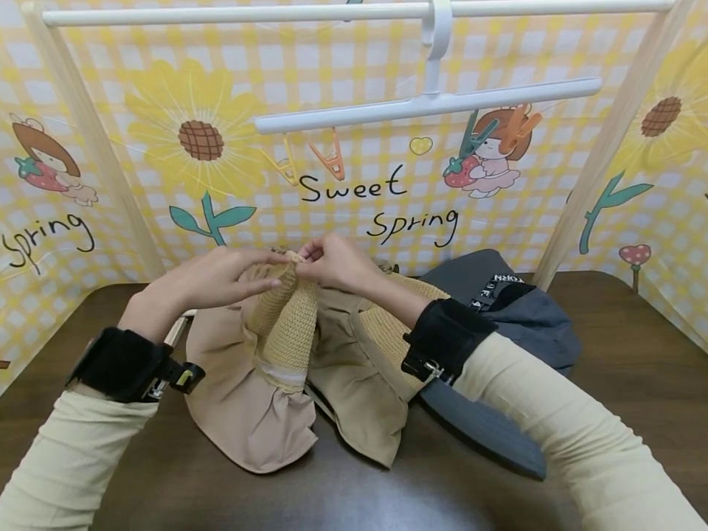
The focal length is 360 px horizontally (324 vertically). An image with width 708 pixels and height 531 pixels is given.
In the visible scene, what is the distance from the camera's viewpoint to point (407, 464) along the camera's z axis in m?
0.408

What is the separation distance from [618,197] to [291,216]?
1.746 feet

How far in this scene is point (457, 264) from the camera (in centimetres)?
68.5

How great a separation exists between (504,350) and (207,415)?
0.363 meters

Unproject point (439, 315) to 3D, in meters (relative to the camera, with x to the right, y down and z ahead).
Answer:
(0.072, 0.047, 0.311)

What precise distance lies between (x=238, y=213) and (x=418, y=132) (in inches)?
11.54

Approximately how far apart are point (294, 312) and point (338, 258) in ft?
0.306

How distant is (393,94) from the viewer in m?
0.443

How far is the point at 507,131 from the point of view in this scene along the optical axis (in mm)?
434

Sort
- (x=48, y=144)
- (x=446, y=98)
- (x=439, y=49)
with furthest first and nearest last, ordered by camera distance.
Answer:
(x=48, y=144) > (x=446, y=98) > (x=439, y=49)

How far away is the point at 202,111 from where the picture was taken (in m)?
0.427

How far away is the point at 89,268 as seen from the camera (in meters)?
0.638

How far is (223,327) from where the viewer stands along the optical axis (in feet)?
1.702

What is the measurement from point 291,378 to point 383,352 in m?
0.132

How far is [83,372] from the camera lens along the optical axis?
0.262 meters

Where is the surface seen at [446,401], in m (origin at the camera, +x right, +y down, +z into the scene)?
(0.114, 0.188, 0.452)

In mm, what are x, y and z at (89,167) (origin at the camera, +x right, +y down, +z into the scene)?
(-352, -146, 461)

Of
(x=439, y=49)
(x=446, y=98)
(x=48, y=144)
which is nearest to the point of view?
(x=439, y=49)

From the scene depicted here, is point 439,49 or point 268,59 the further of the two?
point 268,59

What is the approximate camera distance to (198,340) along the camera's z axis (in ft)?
1.698

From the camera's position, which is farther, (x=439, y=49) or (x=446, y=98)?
(x=446, y=98)

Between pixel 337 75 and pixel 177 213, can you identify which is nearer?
pixel 337 75

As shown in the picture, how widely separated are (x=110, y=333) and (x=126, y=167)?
31.5 centimetres
